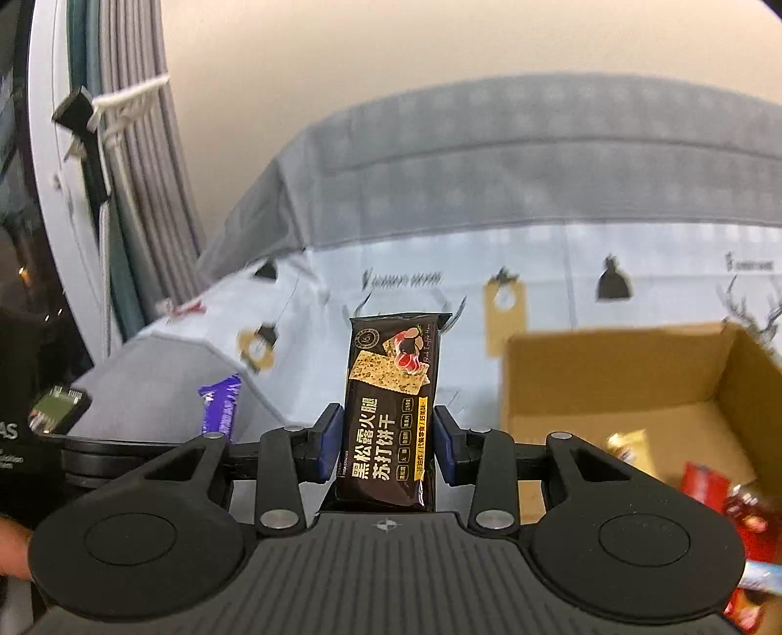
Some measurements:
Q: what depth is the open-topped corrugated cardboard box at
Roughly is fine. Answer in a sentence.
A: That's 286 mm.
Q: what depth is the black rectangular packet at
Roughly is fine. Answer in a sentence.
A: That's 117 mm.
Q: Width of the black rectangular packet please. Roughly is fine. Answer in a sentence.
A: It's about 31 mm across.
Q: distance the black rectangular packet @ column 386, row 459 and the open-topped corrugated cardboard box @ column 688, row 367
Roughly is fine. Answer in a sentence.
A: They're about 357 mm apart.
